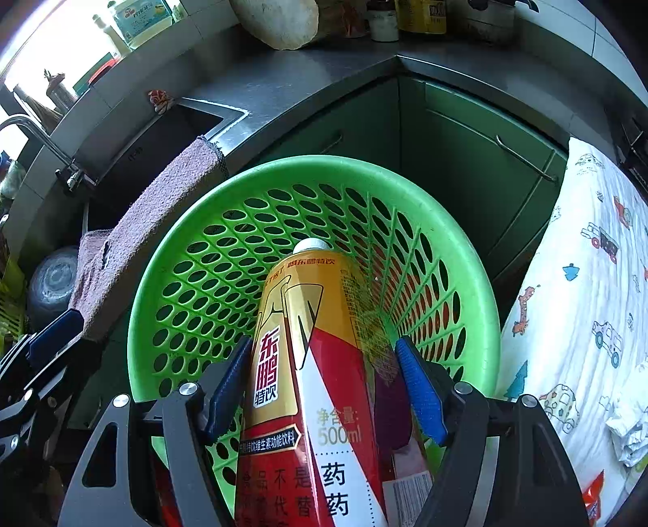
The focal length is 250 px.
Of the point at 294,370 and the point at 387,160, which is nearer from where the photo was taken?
the point at 294,370

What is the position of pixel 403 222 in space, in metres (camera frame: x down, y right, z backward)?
(-0.039, 0.059, -0.174)

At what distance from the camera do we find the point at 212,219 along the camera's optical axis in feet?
0.674

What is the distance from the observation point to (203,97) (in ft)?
1.282

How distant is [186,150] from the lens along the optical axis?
0.285 meters

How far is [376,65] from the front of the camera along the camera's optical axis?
0.985ft

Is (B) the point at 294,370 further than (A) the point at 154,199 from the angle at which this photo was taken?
No

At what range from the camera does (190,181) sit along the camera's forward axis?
25.5cm

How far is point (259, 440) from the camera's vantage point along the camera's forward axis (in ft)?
0.230

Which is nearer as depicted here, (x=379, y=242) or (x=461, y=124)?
(x=379, y=242)

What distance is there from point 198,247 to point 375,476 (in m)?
0.223

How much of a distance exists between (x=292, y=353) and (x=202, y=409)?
0.039m

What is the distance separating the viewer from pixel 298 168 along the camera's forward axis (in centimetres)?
18.9

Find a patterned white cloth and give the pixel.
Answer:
(583, 308)

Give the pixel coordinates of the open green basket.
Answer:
(170, 260)

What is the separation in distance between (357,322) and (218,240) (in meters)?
0.175

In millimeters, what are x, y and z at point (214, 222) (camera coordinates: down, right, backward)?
(-49, -98, -208)

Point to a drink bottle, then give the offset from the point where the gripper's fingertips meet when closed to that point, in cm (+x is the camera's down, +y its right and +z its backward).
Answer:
[308, 365], offset (-0.6, -0.6, 4.8)

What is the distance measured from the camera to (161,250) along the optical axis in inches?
7.28

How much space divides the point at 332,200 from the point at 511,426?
199 mm
